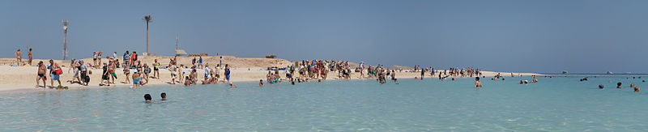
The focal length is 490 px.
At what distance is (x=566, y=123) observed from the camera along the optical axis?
1391cm

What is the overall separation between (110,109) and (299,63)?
53.0 meters

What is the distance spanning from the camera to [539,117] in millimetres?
15562

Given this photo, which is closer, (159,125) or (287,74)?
(159,125)

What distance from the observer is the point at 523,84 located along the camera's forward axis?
4681 cm

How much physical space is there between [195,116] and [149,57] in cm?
6771

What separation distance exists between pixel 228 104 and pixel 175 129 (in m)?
7.66

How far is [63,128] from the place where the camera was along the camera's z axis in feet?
39.2

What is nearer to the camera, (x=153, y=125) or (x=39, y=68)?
(x=153, y=125)

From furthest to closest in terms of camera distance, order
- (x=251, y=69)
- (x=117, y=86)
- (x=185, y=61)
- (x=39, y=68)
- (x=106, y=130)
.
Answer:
(x=185, y=61) > (x=251, y=69) > (x=117, y=86) > (x=39, y=68) > (x=106, y=130)

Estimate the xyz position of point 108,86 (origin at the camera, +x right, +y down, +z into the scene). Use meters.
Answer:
(-13.43, 1.26, 30.59)

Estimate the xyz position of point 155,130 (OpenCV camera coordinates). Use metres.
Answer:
(-4.04, 1.55, 11.75)

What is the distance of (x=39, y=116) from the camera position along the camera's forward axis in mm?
14258

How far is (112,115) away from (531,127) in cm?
1199

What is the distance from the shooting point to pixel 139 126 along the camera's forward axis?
489 inches

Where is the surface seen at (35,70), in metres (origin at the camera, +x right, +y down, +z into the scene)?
(-20.94, 0.29, 35.66)

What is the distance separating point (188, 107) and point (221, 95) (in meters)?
6.36

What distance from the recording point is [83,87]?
28.8 m

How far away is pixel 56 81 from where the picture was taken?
31156 mm

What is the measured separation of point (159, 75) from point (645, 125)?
35.1m

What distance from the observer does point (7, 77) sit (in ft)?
103

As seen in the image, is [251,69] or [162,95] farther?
[251,69]

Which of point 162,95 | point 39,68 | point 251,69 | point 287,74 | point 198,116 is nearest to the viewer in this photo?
point 198,116
